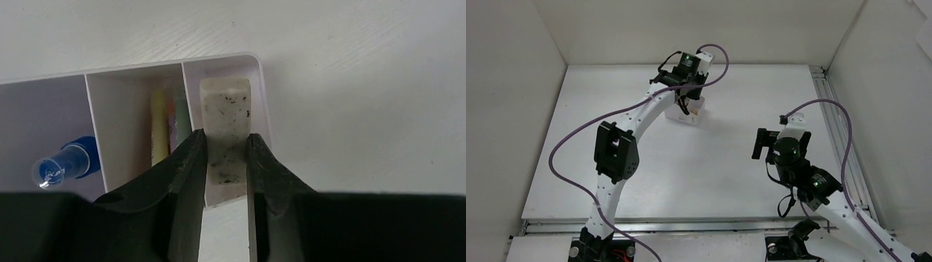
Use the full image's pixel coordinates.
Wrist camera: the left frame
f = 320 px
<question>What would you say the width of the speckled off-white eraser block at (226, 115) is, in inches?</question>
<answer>About 0.8 in across.</answer>
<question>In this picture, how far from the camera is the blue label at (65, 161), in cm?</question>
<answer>Roughly 16.7 cm from the viewpoint.</answer>
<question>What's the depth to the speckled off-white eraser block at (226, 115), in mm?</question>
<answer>Roughly 137 mm from the viewpoint.</answer>
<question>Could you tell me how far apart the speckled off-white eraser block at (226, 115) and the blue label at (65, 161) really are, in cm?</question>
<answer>I'd say 9.4 cm.</answer>
